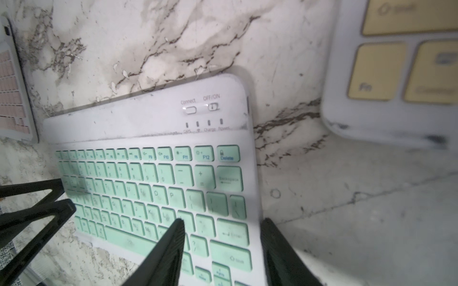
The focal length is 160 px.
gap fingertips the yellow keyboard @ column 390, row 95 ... 3.9 inches
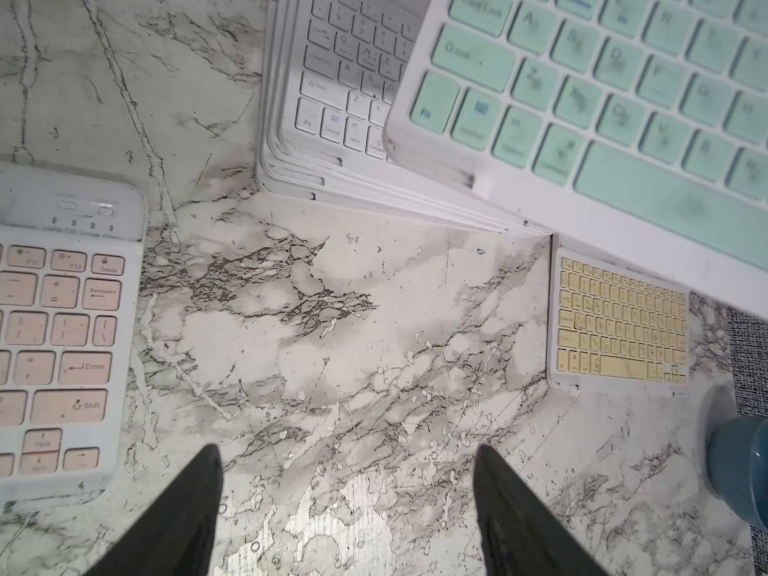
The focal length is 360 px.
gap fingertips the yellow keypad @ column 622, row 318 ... 16.4 inches
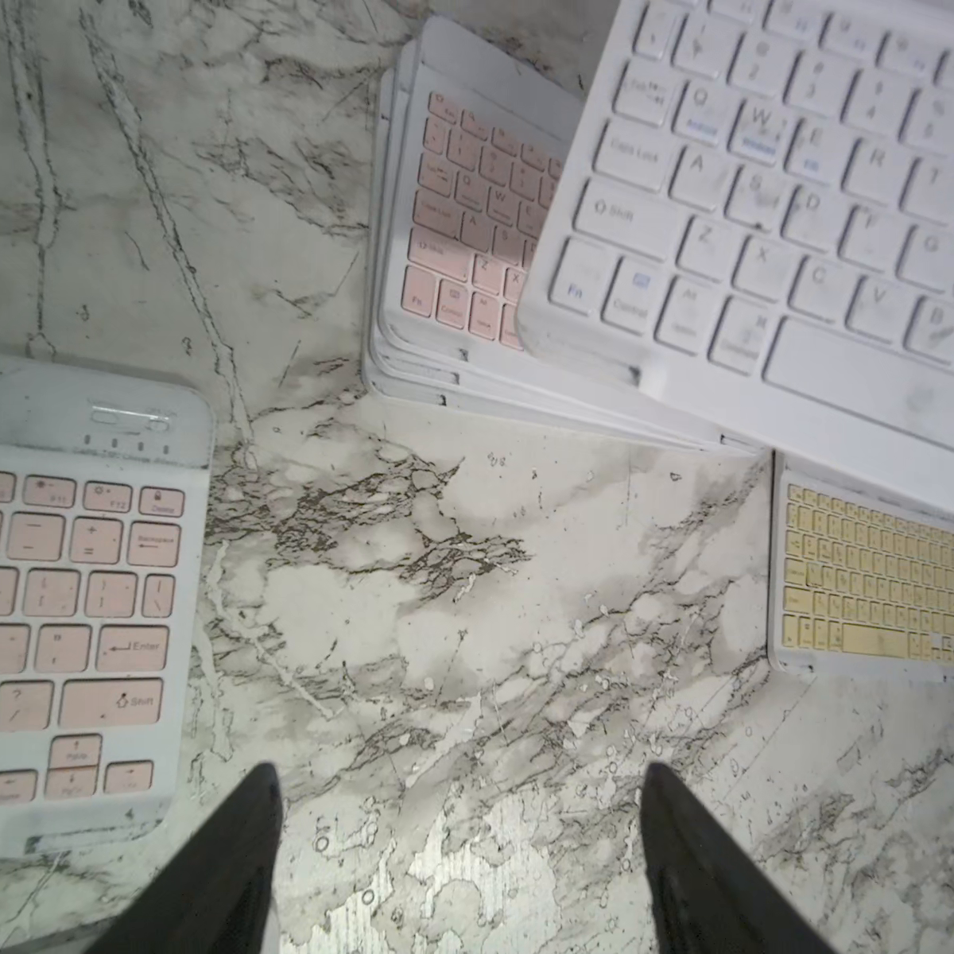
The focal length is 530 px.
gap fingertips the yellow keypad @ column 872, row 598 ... 16.9 inches
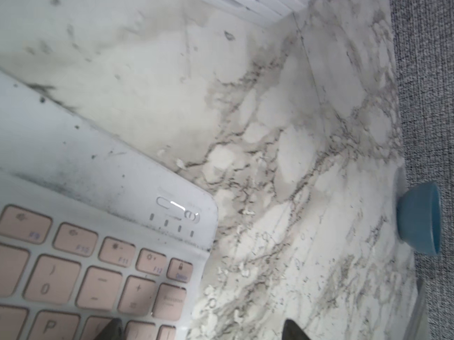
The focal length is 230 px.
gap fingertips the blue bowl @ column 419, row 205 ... 16.7 inches
